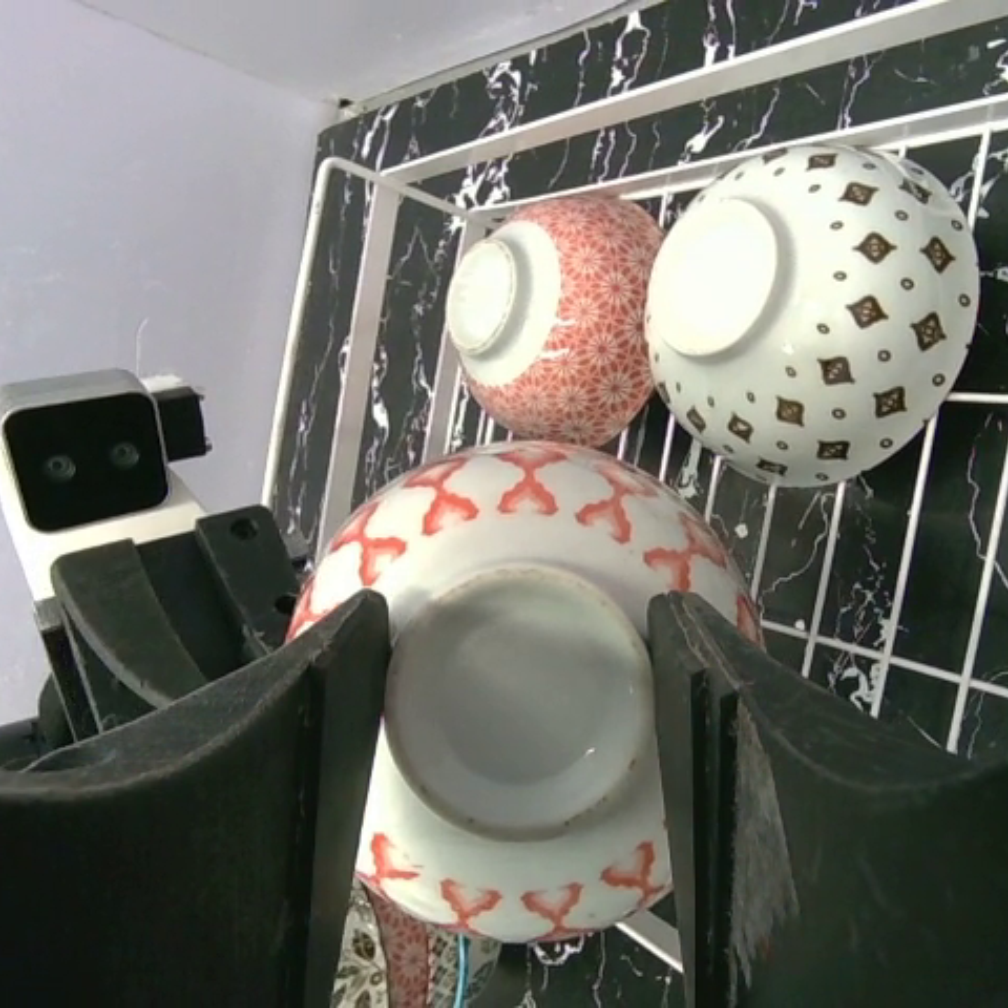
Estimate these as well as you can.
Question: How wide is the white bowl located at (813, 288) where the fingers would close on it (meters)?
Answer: 0.098 meters

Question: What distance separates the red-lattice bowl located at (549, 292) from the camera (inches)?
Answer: 12.6 inches

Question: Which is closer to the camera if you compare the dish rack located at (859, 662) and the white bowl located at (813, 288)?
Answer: the white bowl

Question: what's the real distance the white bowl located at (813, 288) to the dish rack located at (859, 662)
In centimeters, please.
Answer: 15.2 centimeters

